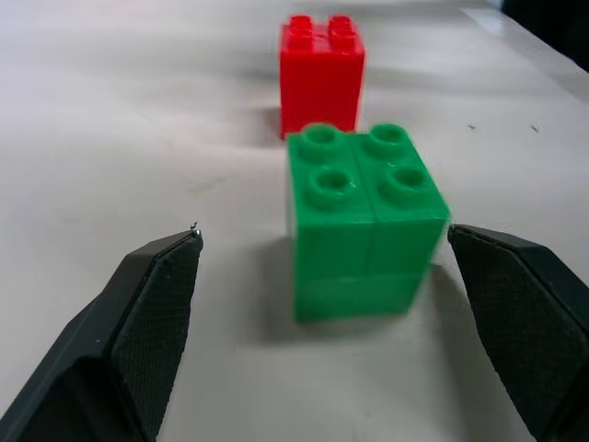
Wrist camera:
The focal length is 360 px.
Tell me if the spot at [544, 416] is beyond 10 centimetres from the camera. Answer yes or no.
No
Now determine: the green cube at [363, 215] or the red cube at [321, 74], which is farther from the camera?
The red cube
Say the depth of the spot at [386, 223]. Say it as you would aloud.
Eight centimetres
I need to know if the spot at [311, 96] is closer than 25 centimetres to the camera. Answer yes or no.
Yes
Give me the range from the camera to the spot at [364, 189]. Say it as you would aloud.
Eight centimetres
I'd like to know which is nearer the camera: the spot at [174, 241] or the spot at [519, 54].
The spot at [174, 241]
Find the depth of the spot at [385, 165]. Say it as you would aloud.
Nine centimetres
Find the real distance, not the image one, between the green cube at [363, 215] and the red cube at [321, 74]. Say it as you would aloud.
Eight centimetres
